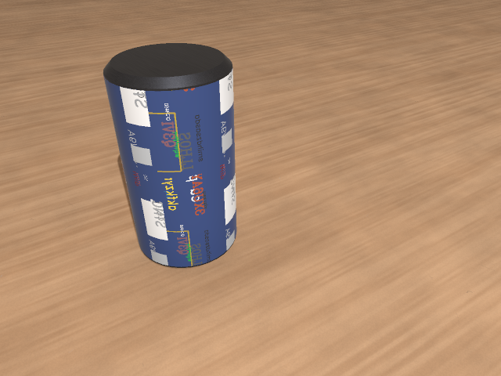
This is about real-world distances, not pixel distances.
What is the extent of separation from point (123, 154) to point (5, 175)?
0.611 ft

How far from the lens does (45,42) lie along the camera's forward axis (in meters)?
0.681

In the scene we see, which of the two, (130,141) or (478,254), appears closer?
(130,141)

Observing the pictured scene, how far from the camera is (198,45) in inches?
8.86

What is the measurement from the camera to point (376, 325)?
0.711 feet

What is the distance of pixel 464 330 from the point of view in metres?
0.214

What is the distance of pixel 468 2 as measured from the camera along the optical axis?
98.9 cm

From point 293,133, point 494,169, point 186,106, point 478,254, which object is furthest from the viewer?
point 293,133

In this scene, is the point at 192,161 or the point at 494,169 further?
the point at 494,169

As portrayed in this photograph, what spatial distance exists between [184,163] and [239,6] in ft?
2.776

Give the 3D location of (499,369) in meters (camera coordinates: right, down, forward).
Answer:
(0.122, 0.089, 0.196)

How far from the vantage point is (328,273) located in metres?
0.248

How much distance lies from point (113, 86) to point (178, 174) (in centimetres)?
5.2

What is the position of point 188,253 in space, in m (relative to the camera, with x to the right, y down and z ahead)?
(-0.037, 0.039, 0.239)

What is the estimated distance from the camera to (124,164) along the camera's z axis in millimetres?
220

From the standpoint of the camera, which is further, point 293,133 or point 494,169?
point 293,133

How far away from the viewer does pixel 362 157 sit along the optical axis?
36.6cm

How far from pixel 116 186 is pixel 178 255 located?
0.379 feet

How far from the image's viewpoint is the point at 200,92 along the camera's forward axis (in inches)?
7.40

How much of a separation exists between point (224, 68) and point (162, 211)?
84 millimetres

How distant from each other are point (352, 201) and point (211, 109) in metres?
0.157

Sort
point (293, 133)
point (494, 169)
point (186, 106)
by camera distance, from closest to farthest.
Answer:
point (186, 106)
point (494, 169)
point (293, 133)

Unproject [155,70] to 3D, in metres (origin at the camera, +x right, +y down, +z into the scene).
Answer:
(-0.045, -0.055, 0.190)
